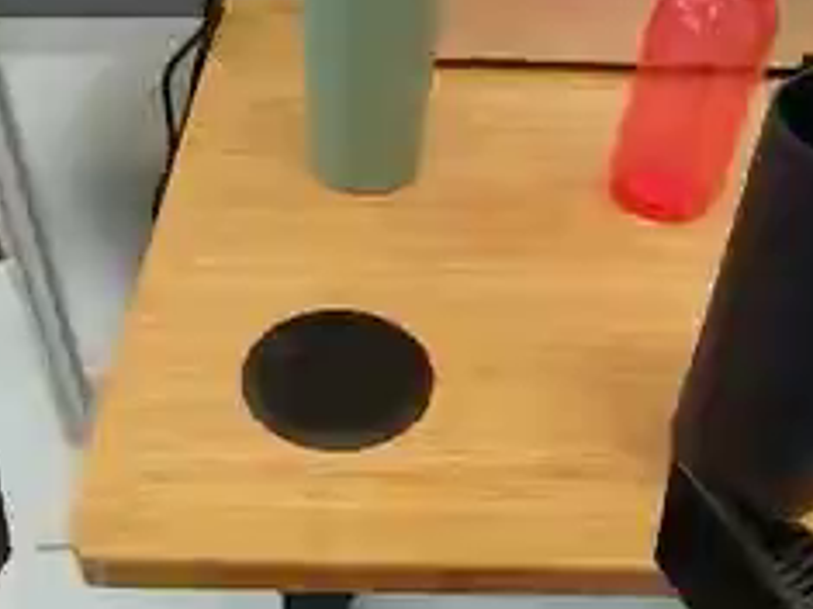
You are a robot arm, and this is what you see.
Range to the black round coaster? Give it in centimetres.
39.5
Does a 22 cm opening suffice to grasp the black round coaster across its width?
yes
